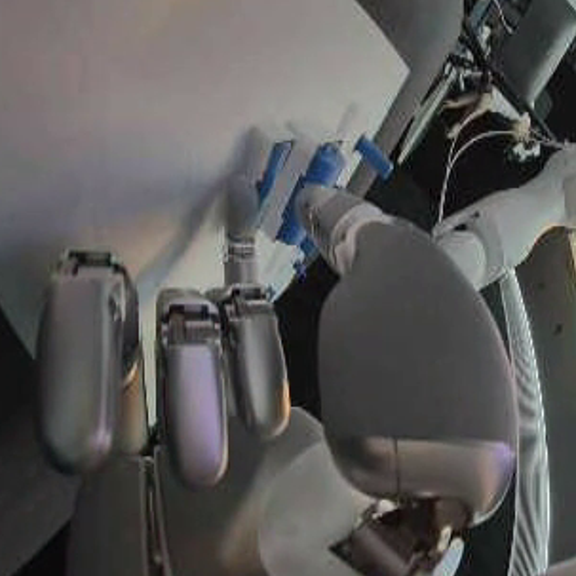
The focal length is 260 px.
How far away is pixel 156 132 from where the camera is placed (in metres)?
0.071

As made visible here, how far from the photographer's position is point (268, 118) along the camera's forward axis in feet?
0.382

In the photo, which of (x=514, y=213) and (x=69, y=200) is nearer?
(x=69, y=200)

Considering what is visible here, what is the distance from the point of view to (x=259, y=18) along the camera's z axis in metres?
0.071

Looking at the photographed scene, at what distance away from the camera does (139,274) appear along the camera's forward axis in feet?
0.354

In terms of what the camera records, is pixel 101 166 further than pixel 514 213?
No

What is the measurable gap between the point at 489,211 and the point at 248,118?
0.431m

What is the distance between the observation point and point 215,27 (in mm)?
62

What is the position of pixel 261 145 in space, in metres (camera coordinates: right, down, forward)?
(-0.013, -0.055, 0.115)

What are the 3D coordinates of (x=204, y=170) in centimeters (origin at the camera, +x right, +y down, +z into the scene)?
(-3.6, -4.1, 10.3)

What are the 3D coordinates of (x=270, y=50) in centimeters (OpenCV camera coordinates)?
(-0.7, -7.7, 8.6)

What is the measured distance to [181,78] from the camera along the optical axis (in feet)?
0.215

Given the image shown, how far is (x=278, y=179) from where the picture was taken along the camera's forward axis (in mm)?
140

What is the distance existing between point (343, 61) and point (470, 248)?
32.5cm

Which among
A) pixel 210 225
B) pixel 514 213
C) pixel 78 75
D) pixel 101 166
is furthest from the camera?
pixel 514 213

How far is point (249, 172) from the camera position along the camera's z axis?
130mm

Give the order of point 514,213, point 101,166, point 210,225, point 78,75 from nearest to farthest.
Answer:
point 78,75 < point 101,166 < point 210,225 < point 514,213

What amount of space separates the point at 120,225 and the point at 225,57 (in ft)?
0.201

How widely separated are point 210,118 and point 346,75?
11.4 centimetres

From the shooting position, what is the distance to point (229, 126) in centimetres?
9.7

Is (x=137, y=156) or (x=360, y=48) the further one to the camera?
(x=360, y=48)

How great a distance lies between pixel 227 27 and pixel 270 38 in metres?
0.024

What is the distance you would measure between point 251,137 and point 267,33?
42 mm
